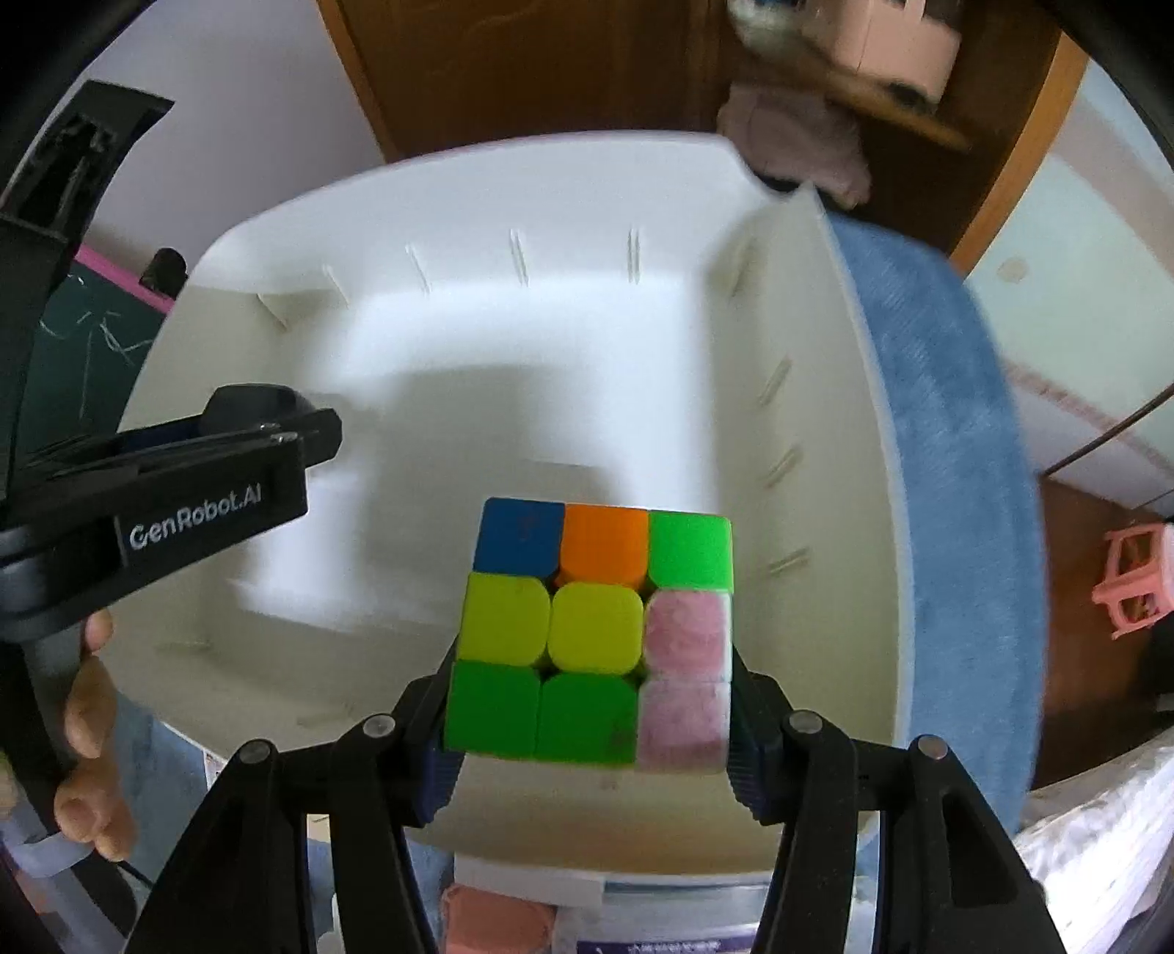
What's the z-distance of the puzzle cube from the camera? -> Roughly 8.1 cm
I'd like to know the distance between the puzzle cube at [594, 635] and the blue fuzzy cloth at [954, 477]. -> Roughly 20.2 cm
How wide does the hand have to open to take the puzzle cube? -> Roughly 1.7 cm
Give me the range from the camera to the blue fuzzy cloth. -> Roughly 17.1 cm
